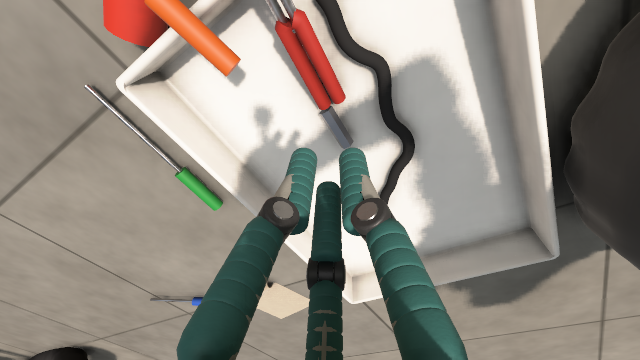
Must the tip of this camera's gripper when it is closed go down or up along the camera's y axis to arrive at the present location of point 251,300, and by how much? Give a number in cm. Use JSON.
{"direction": "down", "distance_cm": 3.0}

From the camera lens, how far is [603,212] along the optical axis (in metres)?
0.296

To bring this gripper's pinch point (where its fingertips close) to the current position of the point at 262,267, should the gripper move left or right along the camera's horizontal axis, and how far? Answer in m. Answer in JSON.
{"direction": "left", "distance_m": 0.021}

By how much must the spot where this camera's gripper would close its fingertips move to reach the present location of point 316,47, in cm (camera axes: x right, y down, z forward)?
(-0.7, -13.3, 12.5)

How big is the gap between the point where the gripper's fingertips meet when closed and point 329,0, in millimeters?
218

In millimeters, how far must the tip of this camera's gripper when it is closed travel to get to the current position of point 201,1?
211

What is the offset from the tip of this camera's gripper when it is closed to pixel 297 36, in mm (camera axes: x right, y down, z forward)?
(-26, -142, 121)

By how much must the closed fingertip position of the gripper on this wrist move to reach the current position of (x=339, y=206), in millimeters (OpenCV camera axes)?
(6, 13, 2)

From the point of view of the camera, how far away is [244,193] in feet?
1.238

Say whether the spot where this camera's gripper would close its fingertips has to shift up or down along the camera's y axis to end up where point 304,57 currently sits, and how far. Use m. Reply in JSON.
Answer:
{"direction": "up", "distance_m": 0.128}

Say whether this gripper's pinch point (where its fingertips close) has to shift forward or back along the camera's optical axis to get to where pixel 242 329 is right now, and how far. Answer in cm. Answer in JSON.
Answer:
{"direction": "back", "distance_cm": 6.9}

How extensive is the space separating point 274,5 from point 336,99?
121 millimetres

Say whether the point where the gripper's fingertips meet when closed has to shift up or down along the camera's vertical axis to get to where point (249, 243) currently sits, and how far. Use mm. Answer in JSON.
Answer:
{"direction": "down", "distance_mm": 18}

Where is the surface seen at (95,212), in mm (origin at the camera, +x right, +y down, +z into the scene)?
(-457, 66, 519)

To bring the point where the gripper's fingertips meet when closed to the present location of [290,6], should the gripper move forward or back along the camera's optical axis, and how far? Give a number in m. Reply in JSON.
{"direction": "forward", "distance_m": 0.094}

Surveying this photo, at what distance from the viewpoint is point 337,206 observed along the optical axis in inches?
5.13

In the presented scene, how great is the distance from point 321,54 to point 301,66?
0.024 metres

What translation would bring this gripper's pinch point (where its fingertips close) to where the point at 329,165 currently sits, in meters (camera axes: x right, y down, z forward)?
(0.011, -0.024, 0.269)

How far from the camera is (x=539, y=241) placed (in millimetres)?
434

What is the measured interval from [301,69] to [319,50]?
0.089 ft
